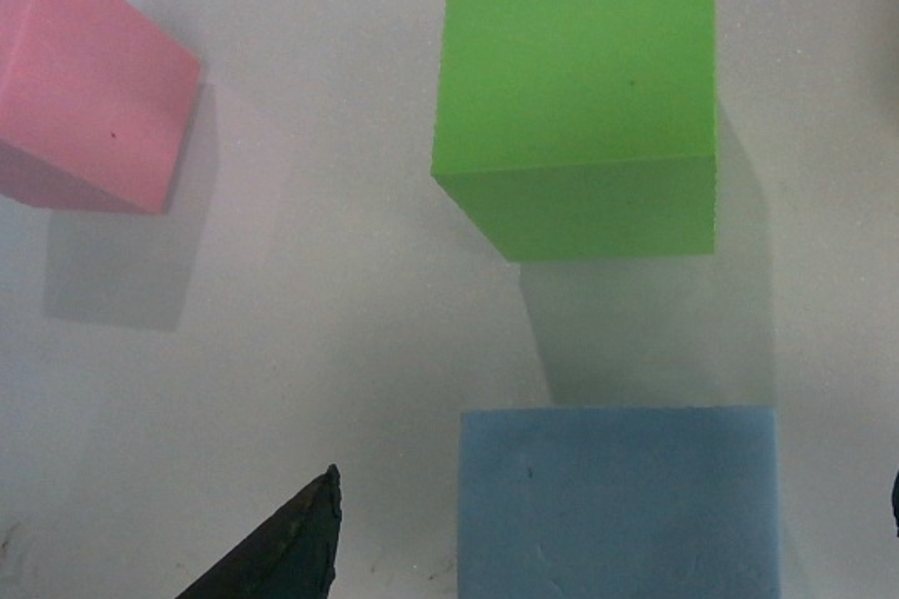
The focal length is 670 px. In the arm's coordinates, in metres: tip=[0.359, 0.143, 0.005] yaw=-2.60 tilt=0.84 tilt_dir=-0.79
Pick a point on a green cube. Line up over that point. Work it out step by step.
Green cube: pixel (584, 84)
Spot straight below the gripper: (603, 488)
Offset right in the picture ≈ -0.003 m
Offset up in the picture ≈ 0.086 m
Picture right, in the arm's axes = (cos(yaw), sin(yaw)) = (cos(-2.60), sin(-2.60)) = (-0.857, -0.516)
Picture up, in the arm's axes = (-sin(yaw), cos(yaw)) = (0.516, -0.857)
Move = offset right × picture right + offset up × picture up = -0.003 × (-0.857, -0.516) + 0.086 × (0.516, -0.857) = (0.047, -0.072) m
New position = tip + move = (0.359, 0.143) + (0.047, -0.072) = (0.406, 0.071) m
Distance to move = √(0.047² + (-0.072)²) = 0.086 m
Lined up to begin with (within 0.02 m)? 0.086 ≥ 0.02, so no
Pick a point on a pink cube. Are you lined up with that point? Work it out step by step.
Pink cube: pixel (84, 84)
Spot straight below the gripper: (603, 488)
Offset right in the picture ≈ -0.163 m
Offset up in the picture ≈ 0.123 m
Picture right, in the arm's axes = (cos(yaw), sin(yaw)) = (cos(-2.60), sin(-2.60)) = (-0.857, -0.516)
Picture up, in the arm's axes = (-sin(yaw), cos(yaw)) = (0.516, -0.857)
Move = offset right × picture right + offset up × picture up = -0.163 × (-0.857, -0.516) + 0.123 × (0.516, -0.857) = (0.203, -0.021) m
New position = tip + move = (0.359, 0.143) + (0.203, -0.021) = (0.562, 0.122) m
Distance to move = √(0.203² + (-0.021)²) = 0.204 m
Lined up (within 0.02 m)? 0.204 ≥ 0.02, so no
